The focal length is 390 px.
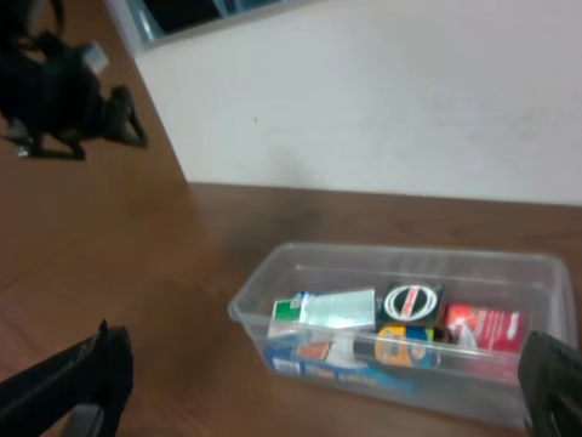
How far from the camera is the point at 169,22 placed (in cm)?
93.6

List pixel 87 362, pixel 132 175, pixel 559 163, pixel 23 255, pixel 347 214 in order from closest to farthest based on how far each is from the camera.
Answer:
pixel 87 362 < pixel 559 163 < pixel 347 214 < pixel 23 255 < pixel 132 175

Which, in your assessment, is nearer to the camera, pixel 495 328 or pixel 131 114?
pixel 495 328

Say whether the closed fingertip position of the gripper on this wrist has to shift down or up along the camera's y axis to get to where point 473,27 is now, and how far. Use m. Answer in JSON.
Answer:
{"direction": "up", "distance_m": 0.298}

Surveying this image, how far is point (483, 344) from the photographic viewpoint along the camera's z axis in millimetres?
358

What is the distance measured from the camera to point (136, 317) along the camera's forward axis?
632mm

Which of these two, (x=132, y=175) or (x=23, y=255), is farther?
(x=132, y=175)

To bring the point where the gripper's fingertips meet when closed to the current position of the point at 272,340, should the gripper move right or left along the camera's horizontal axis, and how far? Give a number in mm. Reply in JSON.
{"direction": "left", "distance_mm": 27}

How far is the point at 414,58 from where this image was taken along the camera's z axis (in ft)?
1.935

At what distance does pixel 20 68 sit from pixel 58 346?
16.60 inches

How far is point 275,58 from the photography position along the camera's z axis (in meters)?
0.747

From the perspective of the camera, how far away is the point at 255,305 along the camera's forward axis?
44.6 centimetres

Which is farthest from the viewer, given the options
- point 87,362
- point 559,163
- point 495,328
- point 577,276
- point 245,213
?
point 245,213

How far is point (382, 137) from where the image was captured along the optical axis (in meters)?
0.700

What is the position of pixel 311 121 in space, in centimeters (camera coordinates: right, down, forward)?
(4.1, -19.0, 77.6)

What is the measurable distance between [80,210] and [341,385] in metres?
0.838

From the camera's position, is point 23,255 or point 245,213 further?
point 23,255

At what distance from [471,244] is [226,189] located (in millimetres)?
630

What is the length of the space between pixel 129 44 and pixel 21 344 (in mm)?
713

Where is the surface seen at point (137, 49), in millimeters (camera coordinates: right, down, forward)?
(-373, -414, 991)

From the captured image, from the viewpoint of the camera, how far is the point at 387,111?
66.4 cm

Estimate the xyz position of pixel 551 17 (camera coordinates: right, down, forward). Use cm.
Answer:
(32.5, -25.1, 45.9)

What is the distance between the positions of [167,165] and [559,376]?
44.90 inches

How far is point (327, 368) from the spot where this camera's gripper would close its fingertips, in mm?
323

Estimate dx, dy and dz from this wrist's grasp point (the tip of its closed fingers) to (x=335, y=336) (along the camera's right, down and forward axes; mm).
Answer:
(34, 75, 268)

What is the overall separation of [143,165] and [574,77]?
0.971 meters

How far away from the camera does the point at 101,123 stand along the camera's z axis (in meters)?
0.430
